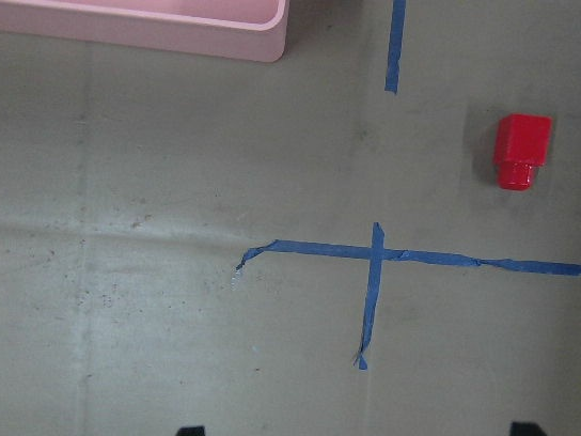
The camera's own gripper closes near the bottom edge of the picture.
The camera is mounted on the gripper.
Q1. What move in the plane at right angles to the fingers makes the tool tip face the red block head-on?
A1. right by 5.7 in, up by 5.0 in

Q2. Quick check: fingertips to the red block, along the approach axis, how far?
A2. 9.4 in

